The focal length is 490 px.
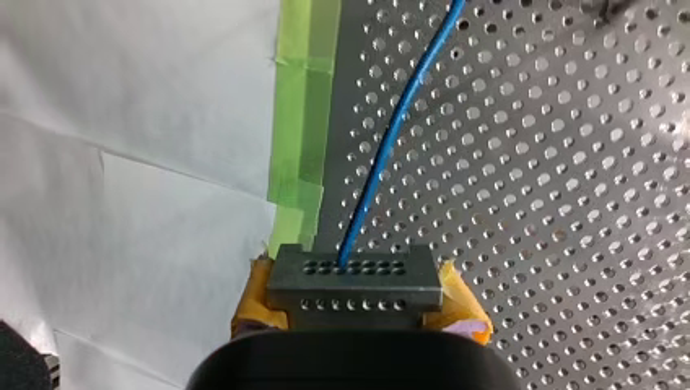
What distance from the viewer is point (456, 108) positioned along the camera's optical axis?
37.4cm

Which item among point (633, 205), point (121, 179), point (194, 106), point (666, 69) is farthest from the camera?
point (121, 179)

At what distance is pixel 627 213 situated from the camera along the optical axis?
35.7 centimetres

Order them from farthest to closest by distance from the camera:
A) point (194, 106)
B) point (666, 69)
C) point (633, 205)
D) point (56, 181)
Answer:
point (56, 181) > point (194, 106) > point (633, 205) > point (666, 69)

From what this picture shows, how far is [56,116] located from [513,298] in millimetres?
475

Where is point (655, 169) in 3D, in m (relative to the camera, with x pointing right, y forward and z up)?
(0.215, 0.344, 0.027)

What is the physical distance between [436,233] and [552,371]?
0.481 ft

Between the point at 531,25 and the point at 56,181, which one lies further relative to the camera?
the point at 56,181

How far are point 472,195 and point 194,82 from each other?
0.261 metres

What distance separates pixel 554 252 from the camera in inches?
14.90

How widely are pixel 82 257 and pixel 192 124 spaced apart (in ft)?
0.727

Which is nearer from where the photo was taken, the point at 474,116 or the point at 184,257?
the point at 474,116

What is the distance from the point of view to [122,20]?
446mm

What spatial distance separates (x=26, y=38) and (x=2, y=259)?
262 mm

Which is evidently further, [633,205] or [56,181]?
[56,181]

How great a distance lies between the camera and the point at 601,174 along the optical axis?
0.355m

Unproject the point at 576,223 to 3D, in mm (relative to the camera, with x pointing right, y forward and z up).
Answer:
(174, 372, -11)

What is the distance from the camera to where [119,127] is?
480 millimetres

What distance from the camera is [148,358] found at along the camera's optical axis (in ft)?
1.800

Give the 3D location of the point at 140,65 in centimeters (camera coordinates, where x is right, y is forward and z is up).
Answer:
(-19.0, 45.2, 13.2)

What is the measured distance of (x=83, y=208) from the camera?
0.518 m

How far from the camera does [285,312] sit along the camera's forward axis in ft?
0.391

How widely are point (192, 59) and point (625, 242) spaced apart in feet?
1.251
